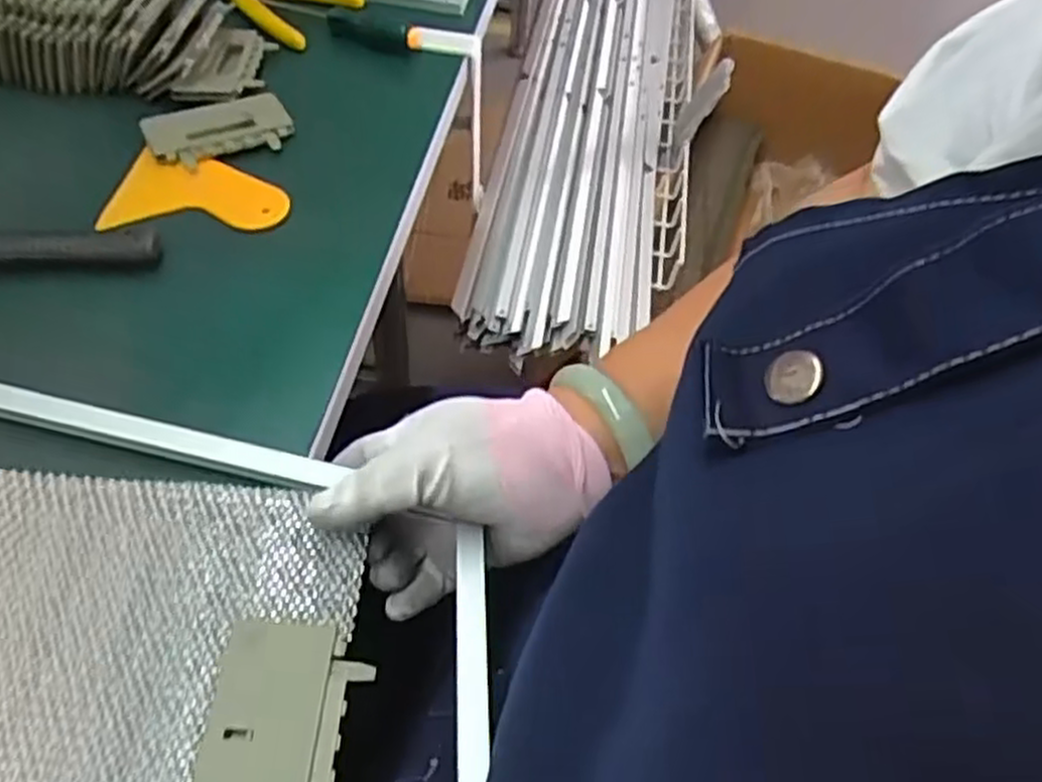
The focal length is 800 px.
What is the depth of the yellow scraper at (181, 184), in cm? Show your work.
Edge pixels: (105, 205), (291, 206)
Physical span ≈ 11.1 cm
Apparent span = √((291 − 105)² + (206 − 205)²) = 186 px
Distance = focal length × physical span / apparent span = 800 × 11.1 / 186 = 47.7 cm
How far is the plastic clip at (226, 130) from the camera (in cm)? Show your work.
Edge pixels: (147, 146), (290, 116)
Physical span ≈ 9.2 cm
Apparent span = √((290 − 147)² + (146 − 116)²) = 146 px
Distance = focal length × physical span / apparent span = 800 × 9.2 / 146 = 50.4 cm
